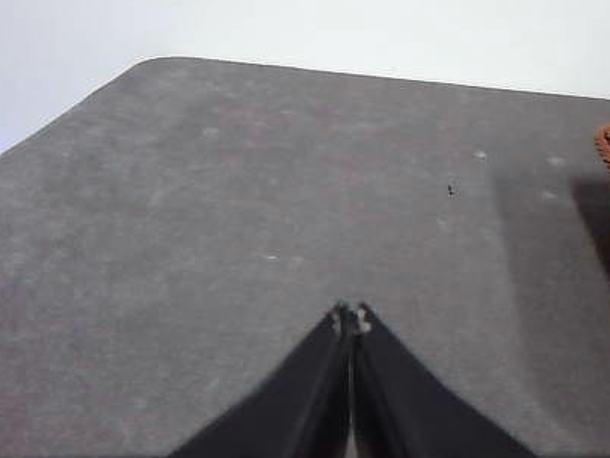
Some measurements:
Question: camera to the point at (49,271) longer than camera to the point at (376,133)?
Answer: no

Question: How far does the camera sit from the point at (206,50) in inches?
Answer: 29.9 inches

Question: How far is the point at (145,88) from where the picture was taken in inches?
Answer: 26.9 inches

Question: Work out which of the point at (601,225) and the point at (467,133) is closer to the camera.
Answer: the point at (601,225)

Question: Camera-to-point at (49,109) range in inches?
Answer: 32.3 inches

